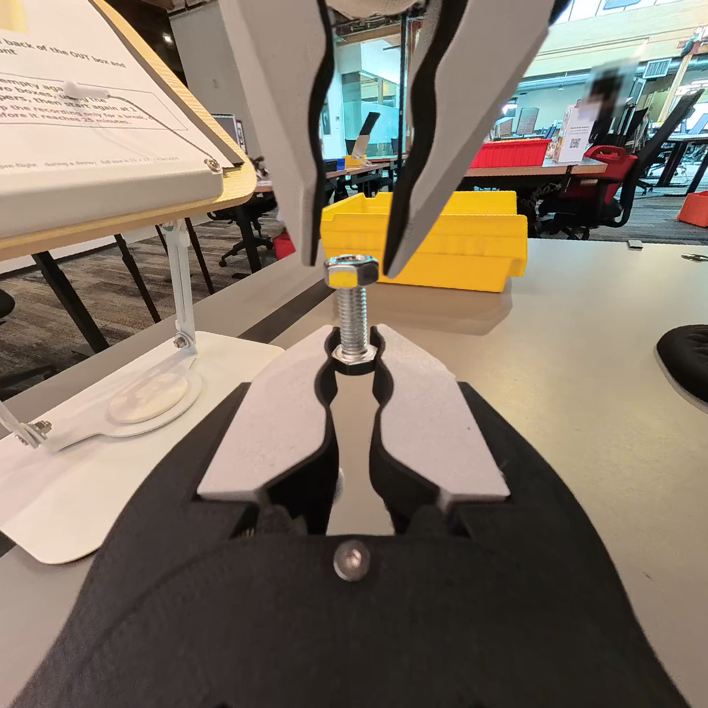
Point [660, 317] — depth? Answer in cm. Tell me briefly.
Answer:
Close to 34.2 centimetres.
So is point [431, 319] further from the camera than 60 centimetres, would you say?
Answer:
No.
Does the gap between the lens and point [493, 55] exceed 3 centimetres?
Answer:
Yes.
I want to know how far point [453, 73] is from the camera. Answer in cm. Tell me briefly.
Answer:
6.6 centimetres or so.
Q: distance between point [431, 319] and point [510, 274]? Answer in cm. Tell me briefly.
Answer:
It's about 13.1 centimetres.
